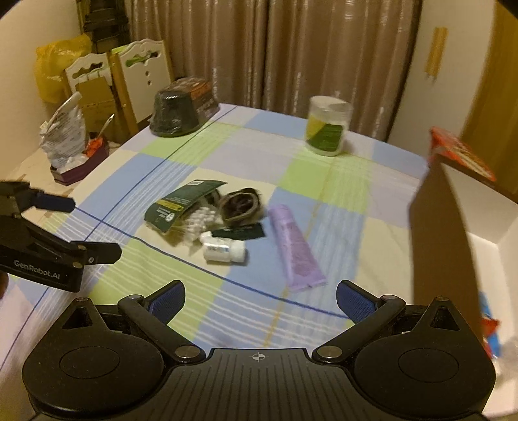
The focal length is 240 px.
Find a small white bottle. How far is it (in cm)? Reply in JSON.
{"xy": [227, 250], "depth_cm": 26.8}
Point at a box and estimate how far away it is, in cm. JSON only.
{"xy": [463, 220], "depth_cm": 17.9}
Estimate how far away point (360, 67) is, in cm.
102.7
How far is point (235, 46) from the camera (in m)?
1.175
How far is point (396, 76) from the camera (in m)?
0.961
